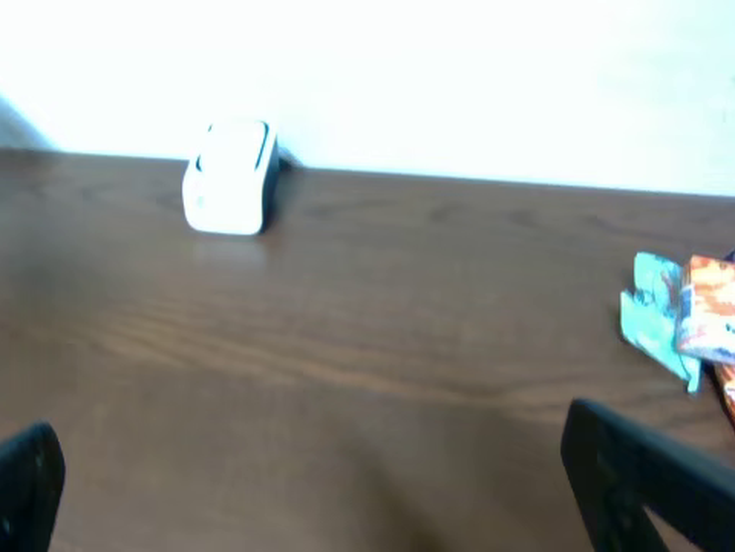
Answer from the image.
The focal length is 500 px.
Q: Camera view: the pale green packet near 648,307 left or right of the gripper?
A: right
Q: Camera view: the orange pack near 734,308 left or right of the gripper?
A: right
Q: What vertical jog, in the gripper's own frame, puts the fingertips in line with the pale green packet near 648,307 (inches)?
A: down by 4.8
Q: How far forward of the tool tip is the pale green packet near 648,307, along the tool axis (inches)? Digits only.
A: 11.3
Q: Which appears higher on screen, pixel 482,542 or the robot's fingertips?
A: the robot's fingertips
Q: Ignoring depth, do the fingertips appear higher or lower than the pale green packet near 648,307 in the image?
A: lower
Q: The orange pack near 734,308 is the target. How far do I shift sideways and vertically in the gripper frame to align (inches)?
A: right by 12.0 and down by 3.8
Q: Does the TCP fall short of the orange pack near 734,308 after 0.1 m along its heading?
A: yes
